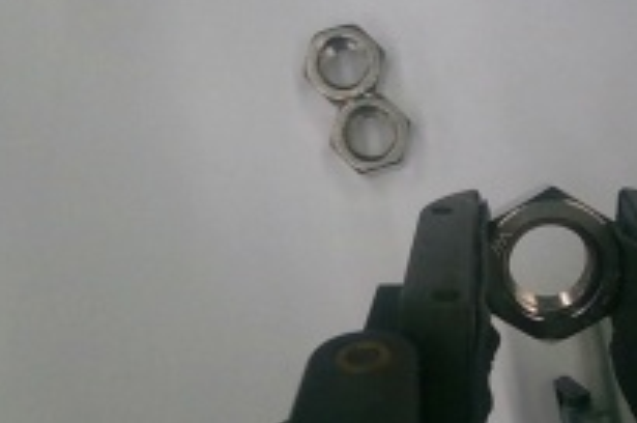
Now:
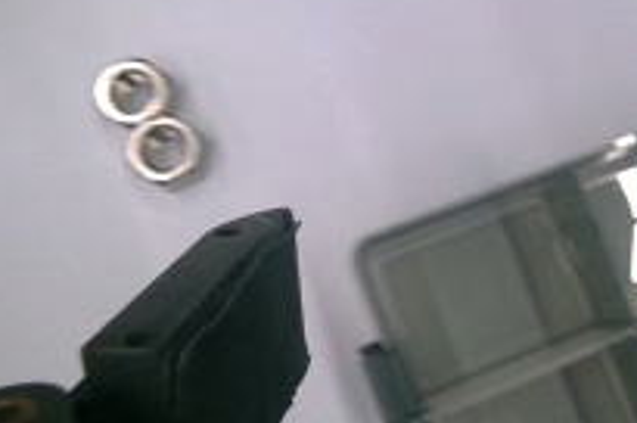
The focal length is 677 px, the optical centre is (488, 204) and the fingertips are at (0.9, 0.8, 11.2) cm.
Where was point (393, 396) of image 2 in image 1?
out of view
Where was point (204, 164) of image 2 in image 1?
[406, 153]
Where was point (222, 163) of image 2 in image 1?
[422, 152]
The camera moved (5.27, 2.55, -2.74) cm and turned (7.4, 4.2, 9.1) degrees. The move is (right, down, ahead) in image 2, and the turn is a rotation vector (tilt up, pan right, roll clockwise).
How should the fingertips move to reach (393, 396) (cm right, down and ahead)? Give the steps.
Match in image 1: out of view, so can't triangulate
Depth by eye: about 17.9 cm
Right of the camera = (x - centre x) * depth / focal length = (393 - 488) * 17.9 / 677 = -2.5 cm
Down from the camera = (y - centre y) * depth / focal length = (396 - 204) * 17.9 / 677 = 5.1 cm
Offset = (right, down, depth) - fingertips = (-2.5, 5.1, 17.9) - (0.9, 0.8, 11.2) = (-3.4, 4.3, 6.7) cm
Between the fingers? no
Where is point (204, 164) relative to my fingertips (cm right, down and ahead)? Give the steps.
Match in image 1: (406, 153)
Lens distortion: small
With the camera's turn undone = (406, 153) rotated by (-7.4, -4.2, -9.1) degrees = (355, 258)
Shift in x = 355 - 204 = 151 px
Pixels from centre = 355 - 488 = -133 px
Depth = (focal length * move right - pixels from centre * move ahead) / shift = (677 * 5.27 - (-133) * (-2.74)) / 151 = (3567.79 - 364.42) / 151 = 3203.37 / 151 = 21.2 cm
Right of the camera = (x - centre x) * depth / focal length = (204 - 488) * 21.2 / 677 = -8.9 cm
Down from the camera = (y - centre y) * depth / focal length = (164 - 204) * 21.2 / 677 = -1.3 cm
Offset = (right, down, depth) - fingertips = (-8.9, -1.3, 21.2) - (0.9, 0.8, 11.2) = (-9.8, -2.1, 10.0) cm
Between the fingers? no
